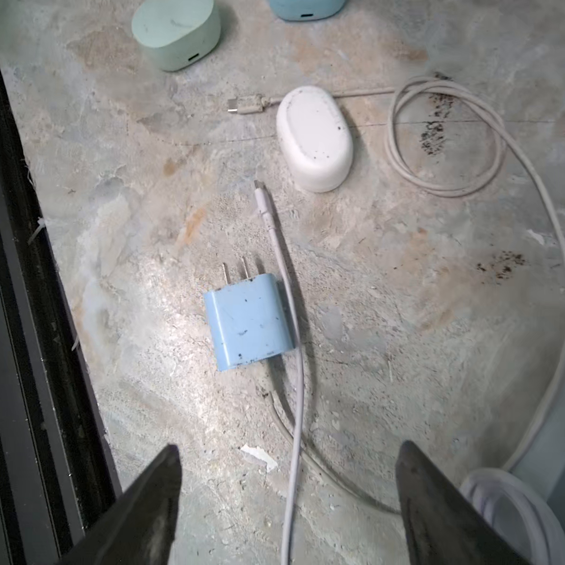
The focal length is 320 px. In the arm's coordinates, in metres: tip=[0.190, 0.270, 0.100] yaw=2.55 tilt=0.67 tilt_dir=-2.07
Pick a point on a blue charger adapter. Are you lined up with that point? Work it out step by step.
Blue charger adapter: pixel (246, 318)
Going straight down, the gripper lands at: (294, 411)
Gap right in the picture ≈ -0.026 m
Gap up in the picture ≈ 0.046 m
Picture right, in the arm's axes = (cos(yaw), sin(yaw)) = (cos(2.55), sin(2.55)) = (-0.830, 0.558)
Picture up, in the arm's axes = (-sin(yaw), cos(yaw)) = (-0.558, -0.830)
Move = gap right × picture right + gap up × picture up = -0.026 × (-0.830, 0.558) + 0.046 × (-0.558, -0.830) = (-0.004, -0.053) m
New position = tip + move = (0.190, 0.270) + (-0.004, -0.053) = (0.186, 0.217) m
Distance to move = √((-0.004)² + (-0.053)²) = 0.053 m
Lined up (within 0.02 m)? 0.053 ≥ 0.02, so no
